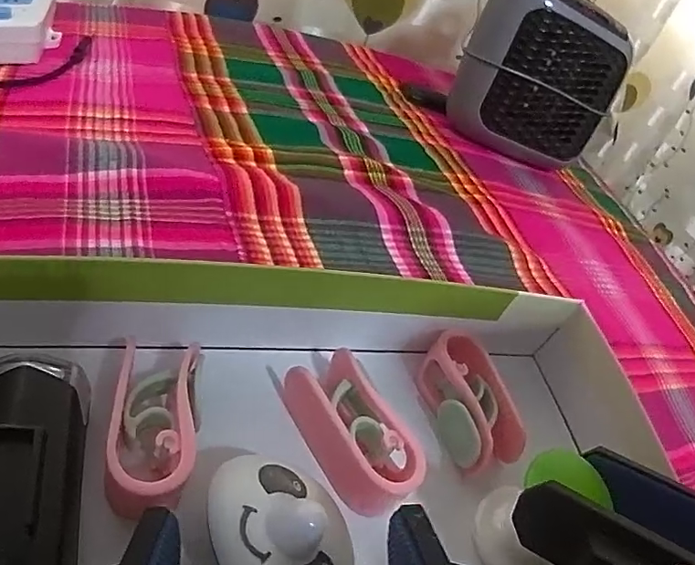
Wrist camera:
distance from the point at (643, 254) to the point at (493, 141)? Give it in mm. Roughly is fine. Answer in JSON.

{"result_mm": 141}

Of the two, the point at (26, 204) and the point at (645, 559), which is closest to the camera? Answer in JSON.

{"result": "point at (645, 559)"}

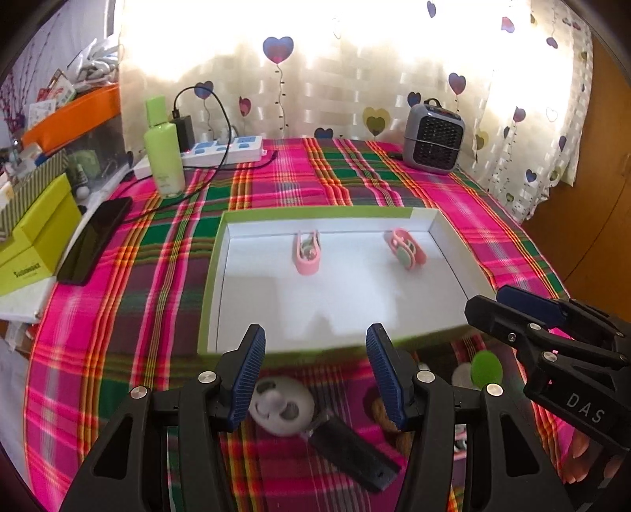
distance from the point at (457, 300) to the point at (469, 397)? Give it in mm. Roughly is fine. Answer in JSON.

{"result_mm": 171}

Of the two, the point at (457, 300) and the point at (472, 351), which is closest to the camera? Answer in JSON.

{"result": "point at (472, 351)"}

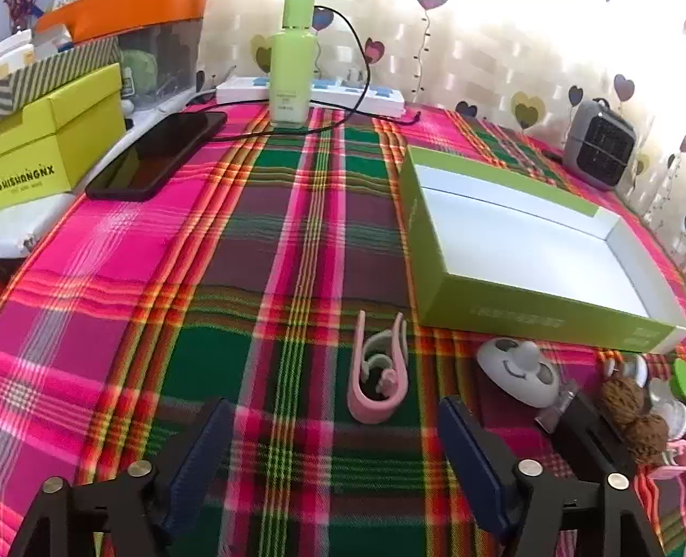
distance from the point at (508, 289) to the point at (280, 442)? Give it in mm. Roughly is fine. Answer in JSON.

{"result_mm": 116}

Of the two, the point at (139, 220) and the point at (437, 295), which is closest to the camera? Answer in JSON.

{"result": "point at (437, 295)"}

